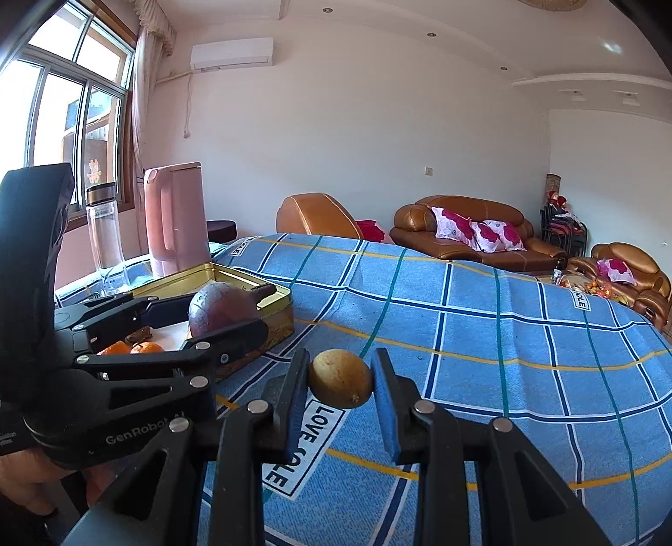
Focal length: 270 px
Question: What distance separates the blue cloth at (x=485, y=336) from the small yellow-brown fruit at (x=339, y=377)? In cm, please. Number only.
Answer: 26.3

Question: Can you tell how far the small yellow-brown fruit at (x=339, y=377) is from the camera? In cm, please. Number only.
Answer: 10.2

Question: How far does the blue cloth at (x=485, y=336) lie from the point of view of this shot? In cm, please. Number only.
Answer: 28.6

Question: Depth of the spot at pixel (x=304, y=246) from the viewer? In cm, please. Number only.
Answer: 47.4

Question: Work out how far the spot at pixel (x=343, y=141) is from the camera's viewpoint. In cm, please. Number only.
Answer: 239.2

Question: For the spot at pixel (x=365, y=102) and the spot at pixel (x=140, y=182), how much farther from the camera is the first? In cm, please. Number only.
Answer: 51.1

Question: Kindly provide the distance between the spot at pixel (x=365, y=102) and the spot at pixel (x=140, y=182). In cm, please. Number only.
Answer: 227.6

